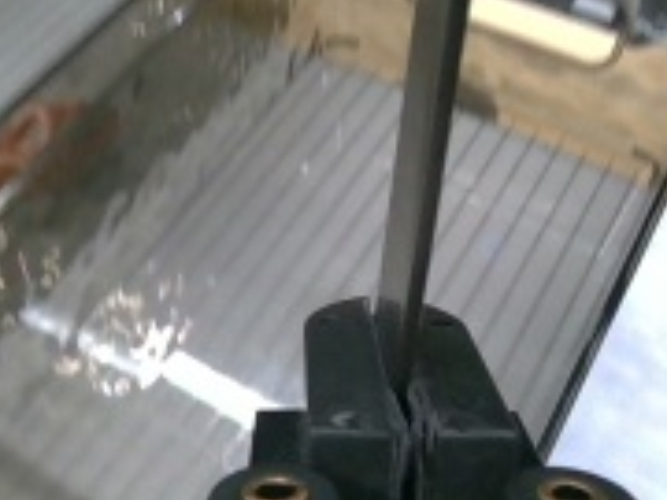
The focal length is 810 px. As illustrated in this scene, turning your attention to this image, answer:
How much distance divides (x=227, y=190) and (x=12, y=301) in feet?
0.306

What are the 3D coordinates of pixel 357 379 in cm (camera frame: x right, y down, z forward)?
(0.2, 1.4, 8.6)

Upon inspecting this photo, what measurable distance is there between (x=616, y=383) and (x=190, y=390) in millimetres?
139

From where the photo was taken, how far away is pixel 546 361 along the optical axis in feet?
0.869

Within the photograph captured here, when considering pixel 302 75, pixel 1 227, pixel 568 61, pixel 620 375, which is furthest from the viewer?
pixel 302 75

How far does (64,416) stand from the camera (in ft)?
0.843

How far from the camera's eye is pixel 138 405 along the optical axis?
0.259 m

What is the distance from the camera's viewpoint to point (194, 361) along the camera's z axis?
0.880 feet

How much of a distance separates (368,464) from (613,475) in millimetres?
195

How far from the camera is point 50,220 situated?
25.2 centimetres

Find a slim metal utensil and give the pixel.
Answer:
(435, 101)

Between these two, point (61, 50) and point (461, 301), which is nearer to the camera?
point (461, 301)

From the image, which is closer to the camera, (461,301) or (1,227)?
(1,227)

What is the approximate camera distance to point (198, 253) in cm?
29.3

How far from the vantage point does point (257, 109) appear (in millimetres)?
327

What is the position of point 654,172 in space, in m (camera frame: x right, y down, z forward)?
(0.118, -0.028, 0.306)

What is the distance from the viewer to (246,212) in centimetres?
30.3
